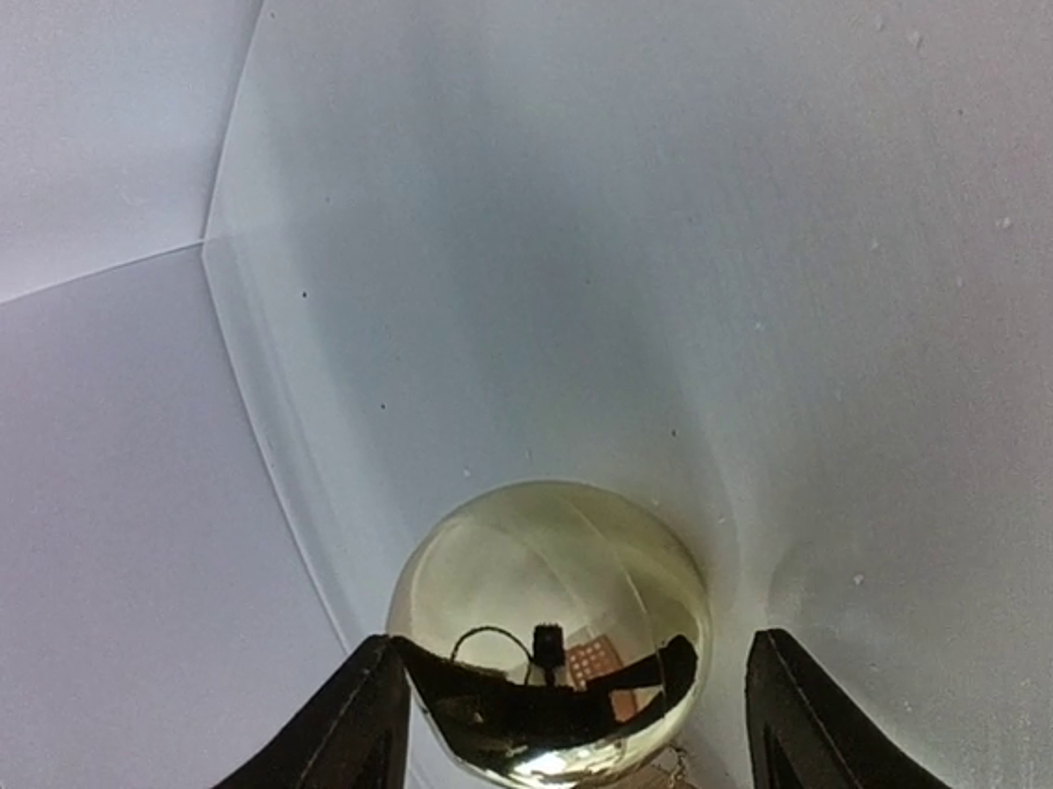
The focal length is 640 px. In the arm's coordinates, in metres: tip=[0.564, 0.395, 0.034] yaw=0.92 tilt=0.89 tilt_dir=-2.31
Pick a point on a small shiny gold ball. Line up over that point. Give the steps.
Small shiny gold ball: at (551, 620)
Where the gripper would land: (578, 669)
Error right in the image ≈ -0.002 m
Error up in the image ≈ 0.013 m
Image right, in the arm's axes = (cos(yaw), sin(yaw)) = (cos(0.92), sin(0.92)) = (0.606, 0.796)
Image up, in the arm's axes = (-sin(yaw), cos(yaw)) = (-0.796, 0.606)
Move = error right × image right + error up × image up = -0.002 × (0.606, 0.796) + 0.013 × (-0.796, 0.606) = (-0.012, 0.006) m
Goal = tip + move = (0.564, 0.395) + (-0.012, 0.006) = (0.552, 0.401) m
Length of the move = √((-0.012)² + 0.006²) = 0.013 m
Already lined up (within 0.02 m)? 0.013 < 0.02, so yes
